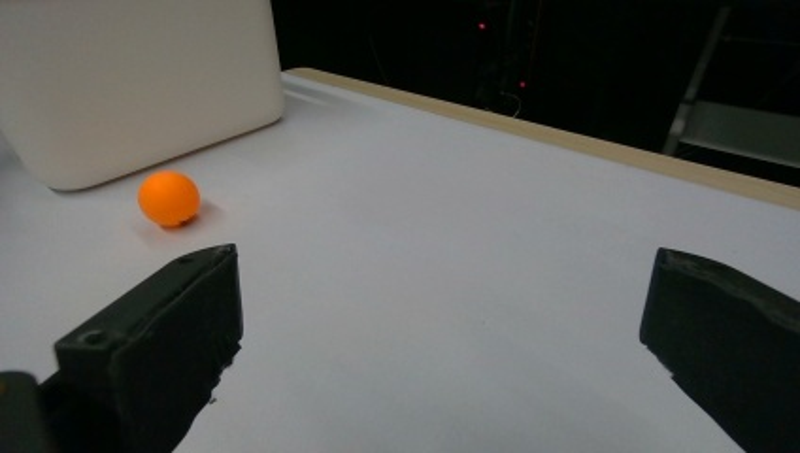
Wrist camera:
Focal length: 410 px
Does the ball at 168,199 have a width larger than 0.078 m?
no
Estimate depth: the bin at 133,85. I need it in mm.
approximately 341 mm
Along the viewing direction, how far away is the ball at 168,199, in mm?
approximately 286 mm
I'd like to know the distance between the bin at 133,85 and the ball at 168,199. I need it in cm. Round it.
approximately 13 cm
